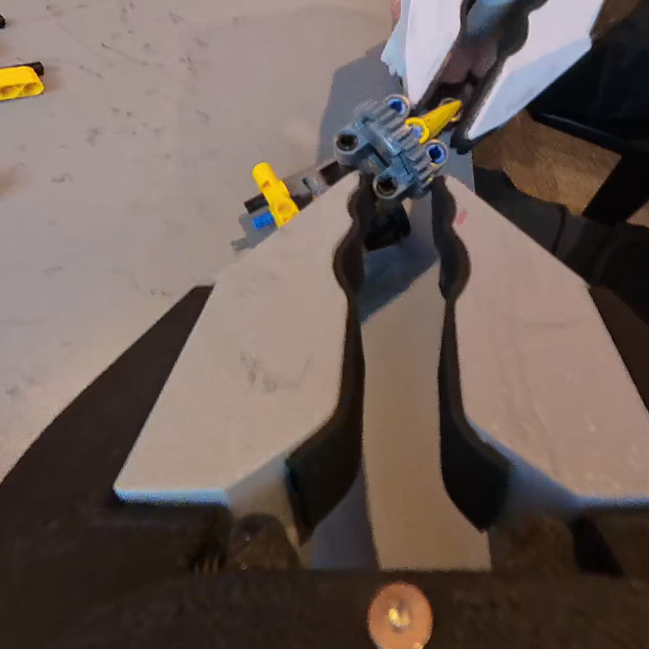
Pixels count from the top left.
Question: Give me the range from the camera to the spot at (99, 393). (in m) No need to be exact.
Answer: 0.08m

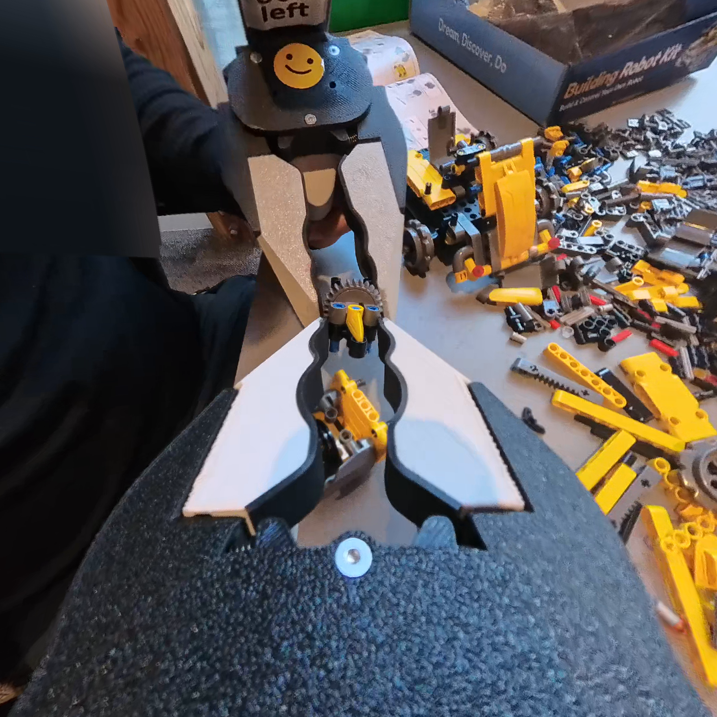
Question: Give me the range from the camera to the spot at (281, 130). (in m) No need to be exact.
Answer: 0.16m

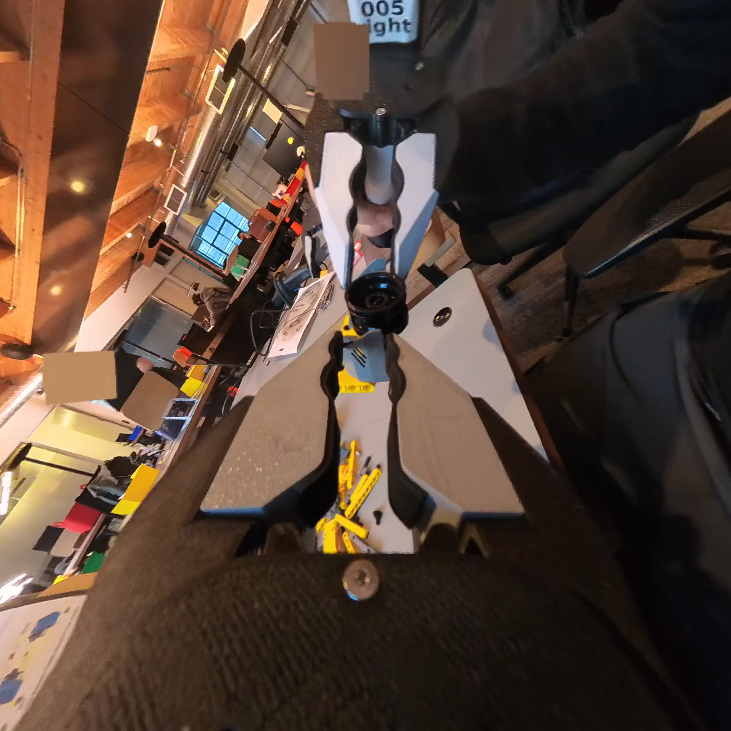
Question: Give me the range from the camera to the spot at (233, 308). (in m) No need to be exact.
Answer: 1.12m

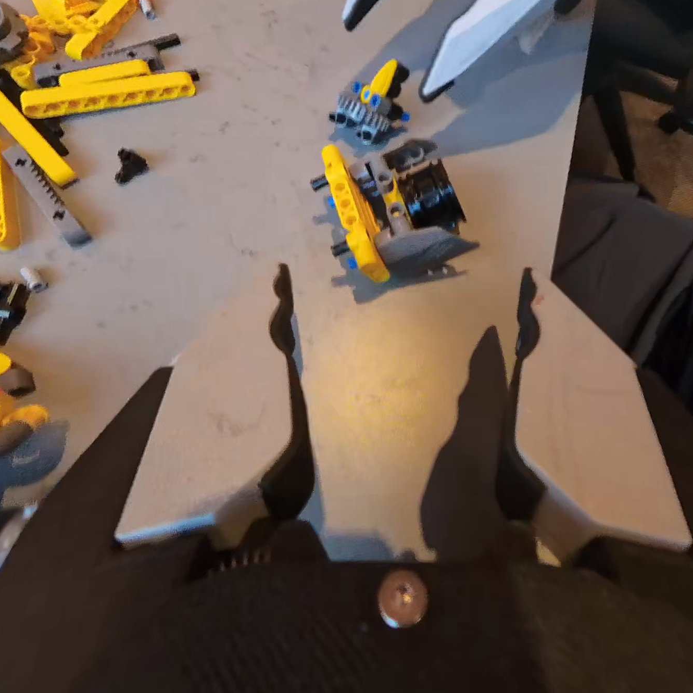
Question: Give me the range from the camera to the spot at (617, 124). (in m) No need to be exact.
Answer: 0.83m

